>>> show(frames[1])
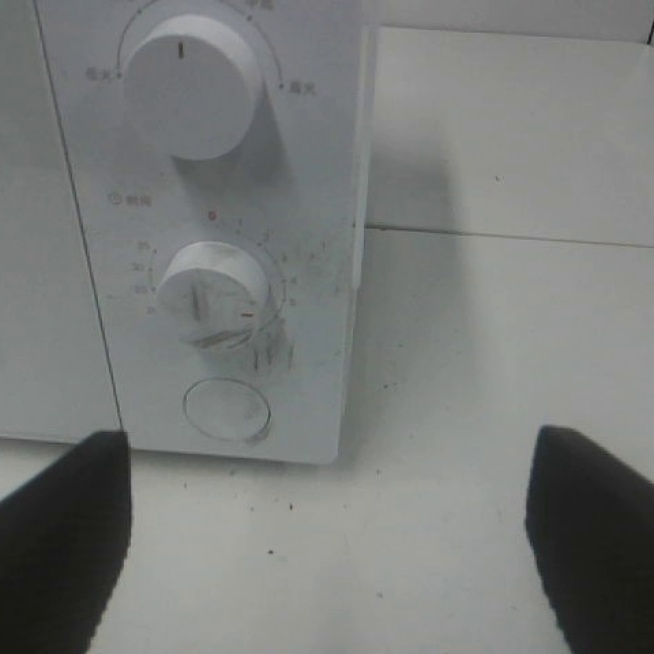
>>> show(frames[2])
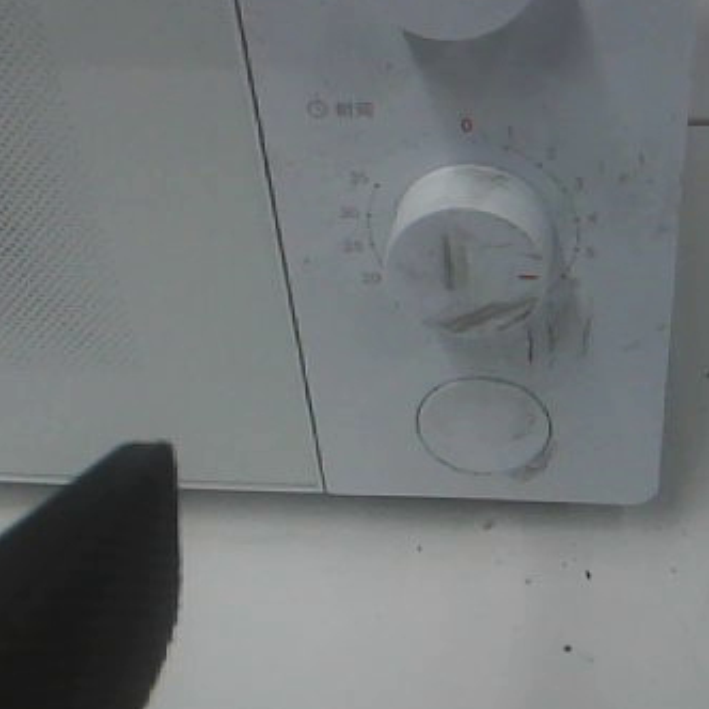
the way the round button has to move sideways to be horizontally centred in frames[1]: right.
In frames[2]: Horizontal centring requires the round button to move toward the left.
